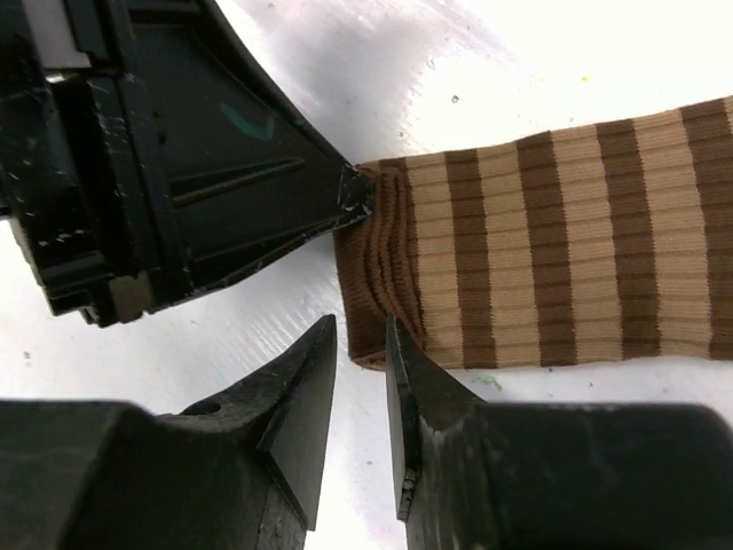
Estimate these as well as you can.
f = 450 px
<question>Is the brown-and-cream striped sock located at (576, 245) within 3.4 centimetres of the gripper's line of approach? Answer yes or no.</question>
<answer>No</answer>
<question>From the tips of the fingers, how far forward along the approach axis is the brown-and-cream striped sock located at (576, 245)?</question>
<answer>2.1 centimetres</answer>
